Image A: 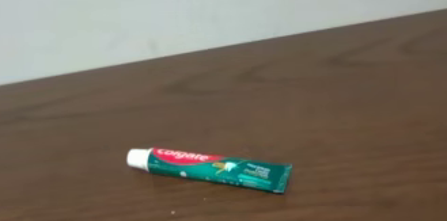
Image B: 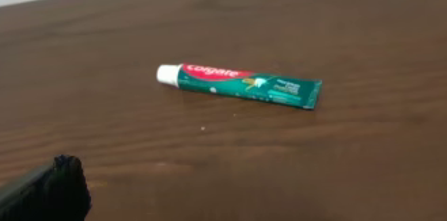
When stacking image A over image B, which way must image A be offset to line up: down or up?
up

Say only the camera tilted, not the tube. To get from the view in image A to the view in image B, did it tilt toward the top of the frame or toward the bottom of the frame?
toward the bottom of the frame

